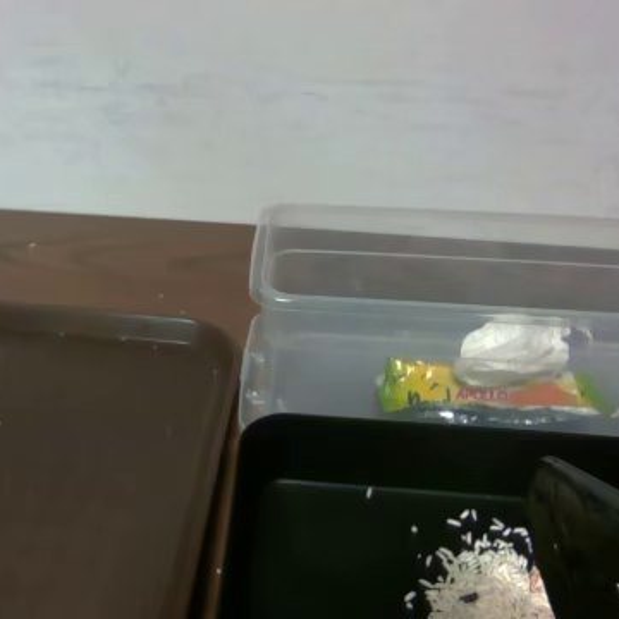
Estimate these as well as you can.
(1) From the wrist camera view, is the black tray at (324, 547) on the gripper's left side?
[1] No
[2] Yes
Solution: 1
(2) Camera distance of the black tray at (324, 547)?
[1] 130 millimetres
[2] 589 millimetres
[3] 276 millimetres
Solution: 3
